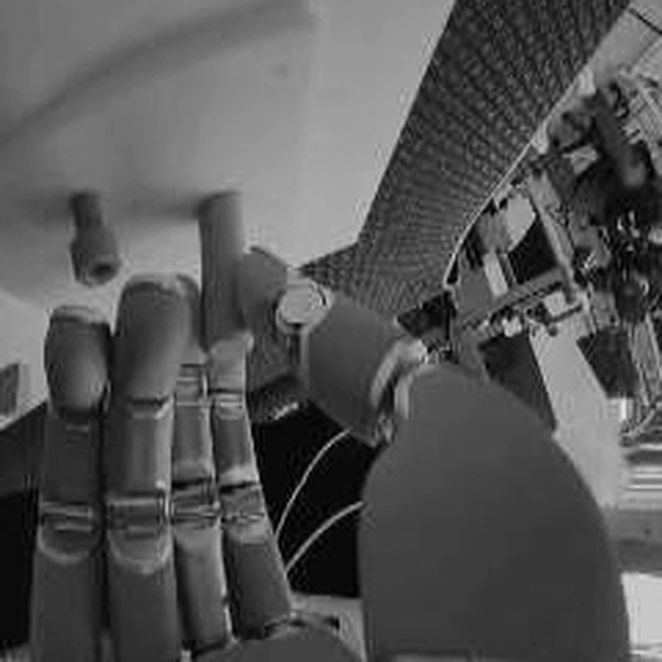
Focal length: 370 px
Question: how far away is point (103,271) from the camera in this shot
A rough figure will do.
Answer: around 9 cm

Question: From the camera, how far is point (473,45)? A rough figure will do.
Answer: around 14 cm

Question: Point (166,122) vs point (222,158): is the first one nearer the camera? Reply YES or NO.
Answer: YES

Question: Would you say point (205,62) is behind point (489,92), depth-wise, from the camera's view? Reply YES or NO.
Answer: NO

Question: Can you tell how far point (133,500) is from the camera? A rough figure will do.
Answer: around 8 cm

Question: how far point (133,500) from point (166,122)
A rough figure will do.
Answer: around 8 cm

